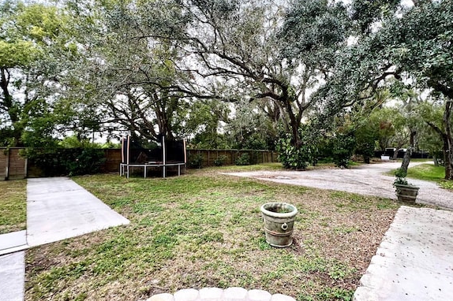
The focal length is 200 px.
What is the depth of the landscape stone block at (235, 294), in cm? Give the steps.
Opposite edges: (224, 292), (247, 293)
Real span ≈ 18.7 cm
Apparent span = √((247 - 224)² + (293 - 292)²) = 23 px
Distance from the camera = focal length × real span / apparent span = 200 × 18.7 / 23 = 162.6 cm
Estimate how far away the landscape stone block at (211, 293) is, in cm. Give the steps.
Opposite edges: (199, 293), (223, 292)
Real span ≈ 19.5 cm
Apparent span = √((223 - 199)² + (293 - 292)²) = 24 px
Distance from the camera = focal length × real span / apparent span = 200 × 19.5 / 24 = 162.5 cm
